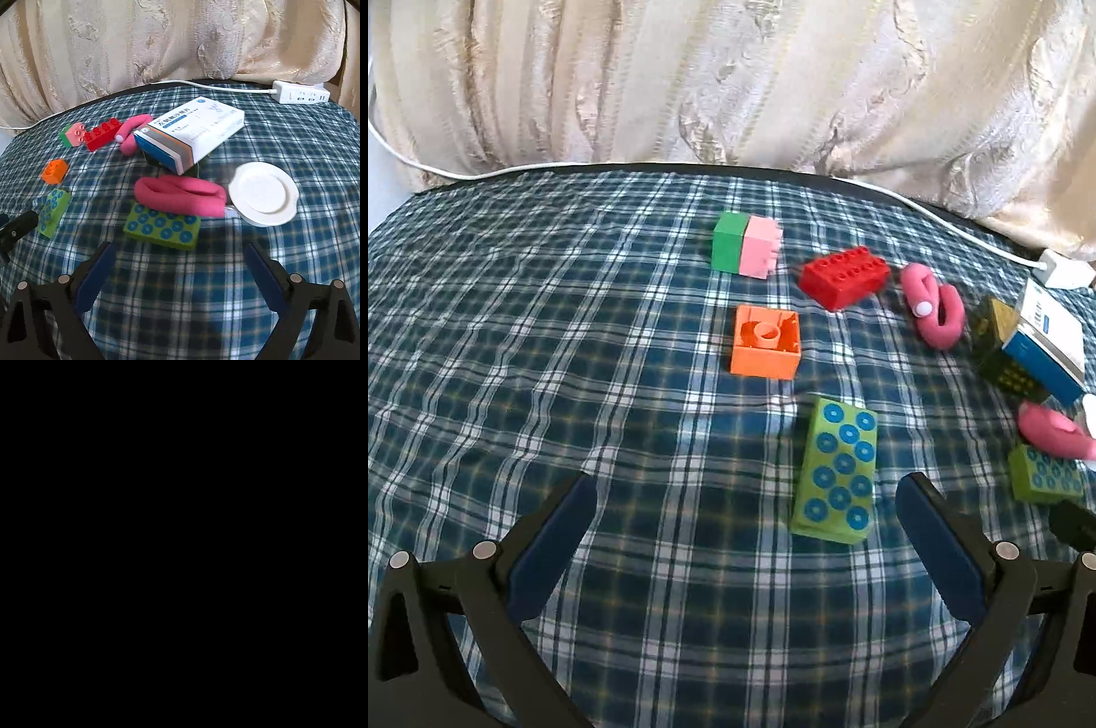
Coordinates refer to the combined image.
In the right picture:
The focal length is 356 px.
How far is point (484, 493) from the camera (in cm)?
11.7
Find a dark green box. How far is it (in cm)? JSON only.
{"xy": [997, 347], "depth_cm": 18.1}
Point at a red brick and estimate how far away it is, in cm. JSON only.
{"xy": [845, 276], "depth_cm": 21.1}
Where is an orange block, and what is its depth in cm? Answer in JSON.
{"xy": [766, 342], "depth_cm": 16.8}
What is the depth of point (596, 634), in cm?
9.3
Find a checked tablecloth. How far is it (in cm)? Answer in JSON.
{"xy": [513, 382], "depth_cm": 15.7}
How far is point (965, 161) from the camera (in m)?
0.296
